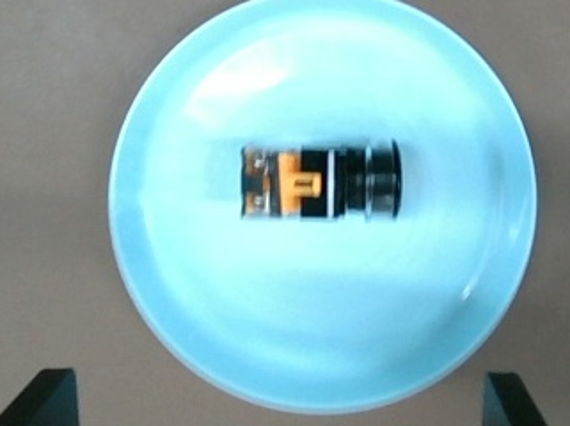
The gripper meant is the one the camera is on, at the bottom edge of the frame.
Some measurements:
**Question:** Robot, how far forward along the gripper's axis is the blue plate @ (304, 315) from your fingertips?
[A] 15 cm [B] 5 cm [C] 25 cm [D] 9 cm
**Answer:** [A] 15 cm

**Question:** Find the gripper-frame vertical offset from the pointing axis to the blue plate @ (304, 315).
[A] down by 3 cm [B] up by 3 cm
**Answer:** [A] down by 3 cm

